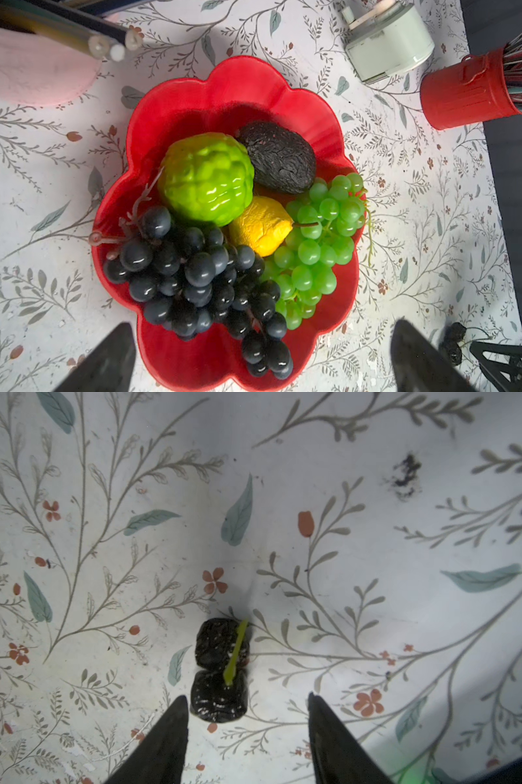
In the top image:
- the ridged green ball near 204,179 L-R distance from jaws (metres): left: 0.037
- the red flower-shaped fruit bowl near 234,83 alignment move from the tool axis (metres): left: 0.021 / up: 0.015
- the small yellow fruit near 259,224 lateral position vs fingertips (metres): right: 0.001
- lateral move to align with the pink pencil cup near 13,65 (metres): left: 0.125
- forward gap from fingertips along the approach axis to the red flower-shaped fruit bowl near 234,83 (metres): 0.220
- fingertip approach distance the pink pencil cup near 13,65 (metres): 0.106
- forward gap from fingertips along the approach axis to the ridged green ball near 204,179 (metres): 0.131
